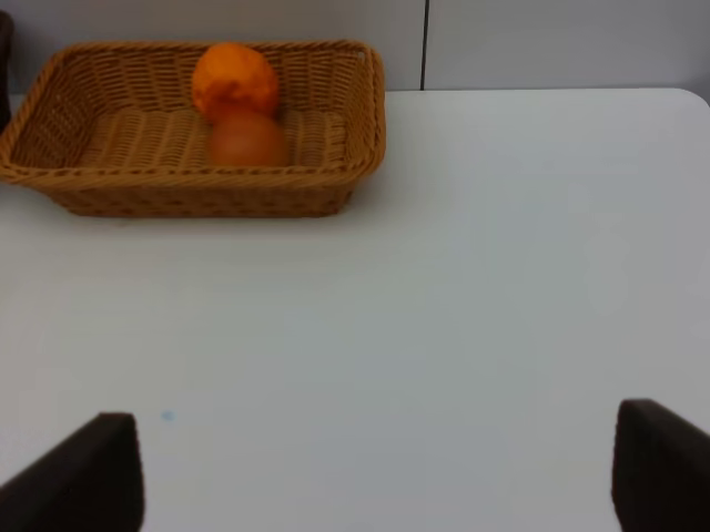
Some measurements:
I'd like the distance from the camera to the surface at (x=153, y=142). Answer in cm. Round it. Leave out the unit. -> 61
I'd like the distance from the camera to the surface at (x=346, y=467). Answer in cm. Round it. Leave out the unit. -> 40
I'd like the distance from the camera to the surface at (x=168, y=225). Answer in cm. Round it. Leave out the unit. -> 55
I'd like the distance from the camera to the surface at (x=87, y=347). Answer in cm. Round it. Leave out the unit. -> 47
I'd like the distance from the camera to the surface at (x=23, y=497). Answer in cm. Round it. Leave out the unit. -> 9
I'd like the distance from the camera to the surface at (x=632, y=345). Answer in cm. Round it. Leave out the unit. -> 46
